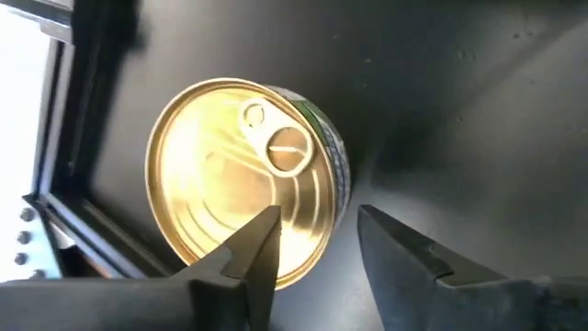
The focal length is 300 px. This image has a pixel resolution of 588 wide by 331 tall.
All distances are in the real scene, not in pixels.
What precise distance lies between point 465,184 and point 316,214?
60 millimetres

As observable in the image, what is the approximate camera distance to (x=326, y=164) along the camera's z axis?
101 mm

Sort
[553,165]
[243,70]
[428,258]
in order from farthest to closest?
[243,70] > [553,165] > [428,258]

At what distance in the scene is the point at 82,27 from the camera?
157mm

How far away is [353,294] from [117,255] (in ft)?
0.452

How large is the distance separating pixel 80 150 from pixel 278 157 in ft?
0.520

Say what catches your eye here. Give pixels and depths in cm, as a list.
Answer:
- gold-lidded can (241, 180): 11.4 cm

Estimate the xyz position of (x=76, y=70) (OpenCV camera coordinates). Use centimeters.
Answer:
(-12.4, -5.6, 16.6)

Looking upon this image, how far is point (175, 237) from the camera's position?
0.130 meters

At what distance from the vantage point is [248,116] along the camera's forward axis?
0.354ft

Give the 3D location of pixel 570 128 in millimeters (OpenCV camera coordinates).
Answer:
(93, -14, 100)

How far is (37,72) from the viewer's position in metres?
0.168

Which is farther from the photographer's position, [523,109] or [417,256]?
[523,109]

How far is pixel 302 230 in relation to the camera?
0.109 meters

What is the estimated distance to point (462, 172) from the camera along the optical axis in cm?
11.5

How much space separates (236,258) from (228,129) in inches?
2.35

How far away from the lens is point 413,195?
0.405ft

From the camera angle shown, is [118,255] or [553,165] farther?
[118,255]
